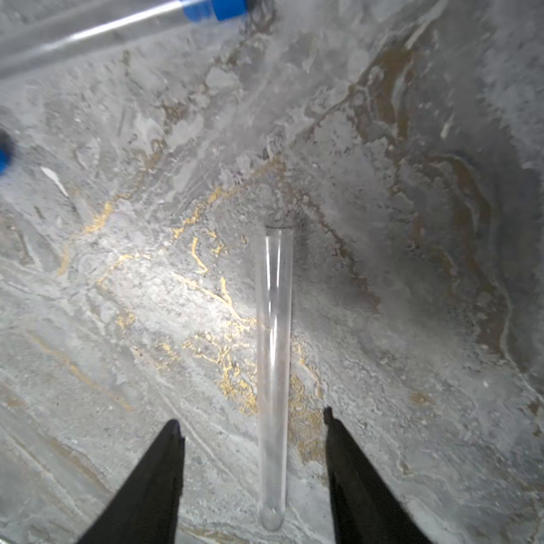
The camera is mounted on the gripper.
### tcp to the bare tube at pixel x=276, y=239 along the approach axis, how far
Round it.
2 inches

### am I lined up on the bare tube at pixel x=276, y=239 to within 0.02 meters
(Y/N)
N

